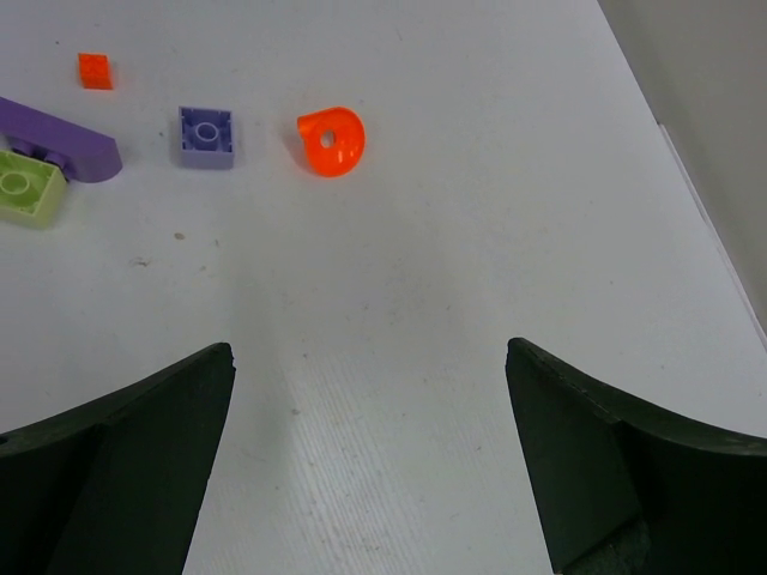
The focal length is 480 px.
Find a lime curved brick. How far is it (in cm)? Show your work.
Location: (32, 185)
Edges: (17, 223), (35, 160)
Size in pixels = sqrt((35 - 17)**2 + (223 - 160)**2) = 66 px
Real size ~ 3.5 cm
Depth = focal length * real size / size in pixels = 480 * 3.5 / 66 = 25.5 cm
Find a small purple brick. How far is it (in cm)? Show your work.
Location: (206, 128)
Edges: (207, 109), (207, 168)
Size in pixels = 168 - 109 = 59 px
Real size ~ 3.6 cm
Depth = focal length * real size / size in pixels = 480 * 3.6 / 59 = 29.3 cm
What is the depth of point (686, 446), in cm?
6.5
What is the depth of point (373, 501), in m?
0.290
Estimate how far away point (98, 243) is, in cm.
27.2
